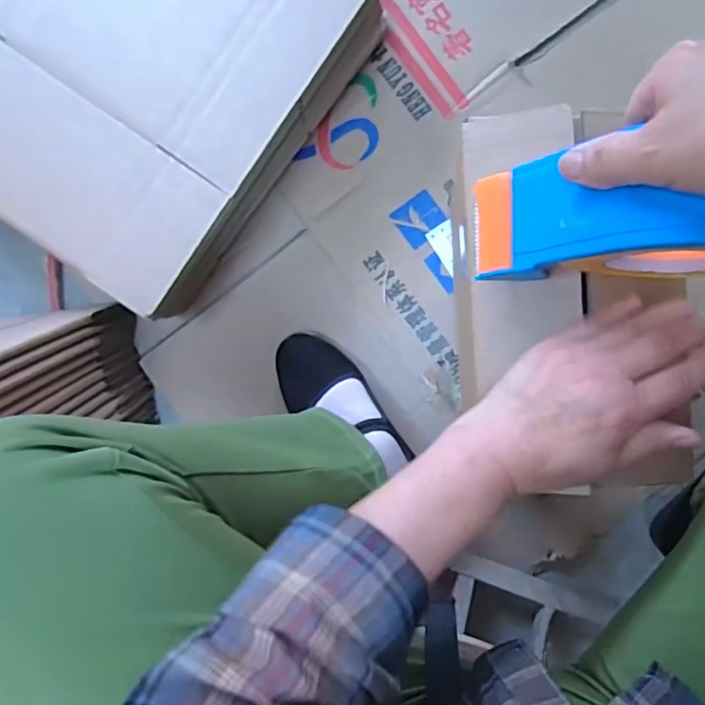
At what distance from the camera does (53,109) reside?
2.040ft

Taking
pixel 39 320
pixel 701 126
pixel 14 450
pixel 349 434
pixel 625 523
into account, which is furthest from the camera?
pixel 39 320

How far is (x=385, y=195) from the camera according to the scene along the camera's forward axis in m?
0.674

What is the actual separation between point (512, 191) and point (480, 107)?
1.184 ft

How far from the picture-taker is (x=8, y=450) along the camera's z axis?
0.317 meters

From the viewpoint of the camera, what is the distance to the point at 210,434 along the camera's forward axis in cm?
43.5

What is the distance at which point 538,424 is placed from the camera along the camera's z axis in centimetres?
31.3

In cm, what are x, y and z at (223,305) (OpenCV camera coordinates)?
(-13.7, -5.1, 70.7)

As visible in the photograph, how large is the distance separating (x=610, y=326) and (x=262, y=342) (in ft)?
1.484

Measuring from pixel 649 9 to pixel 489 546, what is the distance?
617mm

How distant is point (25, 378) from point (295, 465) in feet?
0.834

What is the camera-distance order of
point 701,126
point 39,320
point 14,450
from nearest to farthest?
point 701,126, point 14,450, point 39,320

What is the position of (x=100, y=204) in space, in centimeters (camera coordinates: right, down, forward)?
(-22.9, -13.8, 61.7)

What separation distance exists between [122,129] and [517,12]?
420 mm

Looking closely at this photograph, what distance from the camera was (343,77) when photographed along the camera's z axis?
641 mm

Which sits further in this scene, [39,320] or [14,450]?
[39,320]

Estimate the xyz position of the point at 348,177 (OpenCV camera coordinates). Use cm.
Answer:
(0.2, -19.5, 68.3)

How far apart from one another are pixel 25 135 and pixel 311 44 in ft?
0.916

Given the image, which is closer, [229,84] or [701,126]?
[701,126]

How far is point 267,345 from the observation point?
0.705 metres

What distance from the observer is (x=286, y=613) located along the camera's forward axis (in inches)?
10.78

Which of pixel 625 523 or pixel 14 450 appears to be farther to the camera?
pixel 625 523

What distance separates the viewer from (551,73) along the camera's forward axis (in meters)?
0.633
